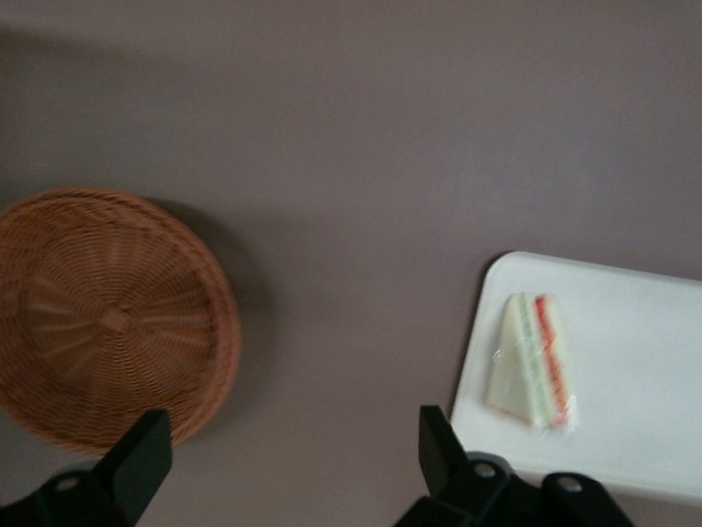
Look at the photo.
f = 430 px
(1) Which direction, left or right, aligns the end effector with the round reddish-brown wicker basket at pixel 121,326?
Solution: Left
(2) How far does the TCP still need to travel forward to reach the level of the round reddish-brown wicker basket at pixel 121,326 (centimetres)?
Solution: 31.0 centimetres
